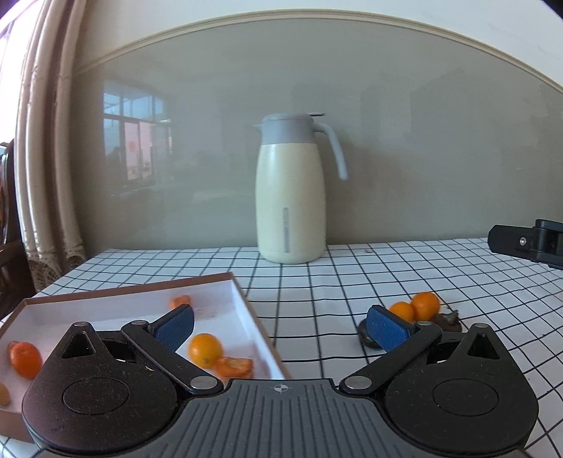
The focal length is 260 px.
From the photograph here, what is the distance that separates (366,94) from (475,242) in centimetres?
44.8

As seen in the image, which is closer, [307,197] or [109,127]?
[307,197]

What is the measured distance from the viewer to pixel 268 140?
44.1cm

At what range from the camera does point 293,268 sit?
1.520ft

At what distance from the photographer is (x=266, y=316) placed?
1.068ft

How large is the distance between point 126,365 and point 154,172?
0.598 m

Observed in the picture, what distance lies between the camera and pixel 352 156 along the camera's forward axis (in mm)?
536

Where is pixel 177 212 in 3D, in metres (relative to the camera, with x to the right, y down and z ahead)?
(-0.245, -0.071, 0.586)

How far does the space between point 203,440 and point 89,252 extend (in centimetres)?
79.7

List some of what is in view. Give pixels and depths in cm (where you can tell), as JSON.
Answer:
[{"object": "curtain", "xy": [42, 158]}, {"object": "grey lid", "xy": [288, 128], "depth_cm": 42.2}]

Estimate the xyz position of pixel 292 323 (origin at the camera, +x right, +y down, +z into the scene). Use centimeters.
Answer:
(1.4, 9.8, 30.8)

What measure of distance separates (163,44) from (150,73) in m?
0.085

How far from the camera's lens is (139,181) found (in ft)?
1.862

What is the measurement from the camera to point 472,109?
47.6 cm

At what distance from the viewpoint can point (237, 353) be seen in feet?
0.825

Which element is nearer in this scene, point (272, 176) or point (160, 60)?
point (272, 176)

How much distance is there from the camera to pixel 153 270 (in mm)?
473

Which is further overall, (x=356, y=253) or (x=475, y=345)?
(x=356, y=253)
